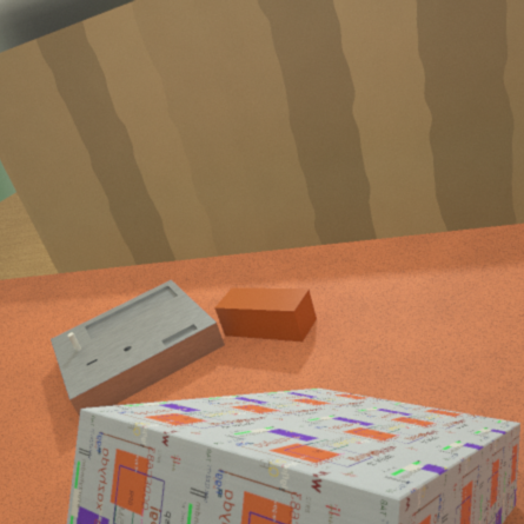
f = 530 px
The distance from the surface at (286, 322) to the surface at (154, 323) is 15.1 cm.
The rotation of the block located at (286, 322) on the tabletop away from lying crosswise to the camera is 26°.
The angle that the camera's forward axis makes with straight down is 64°.
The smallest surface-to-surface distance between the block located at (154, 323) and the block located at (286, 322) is 0.7 cm.
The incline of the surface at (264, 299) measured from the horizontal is 0°.
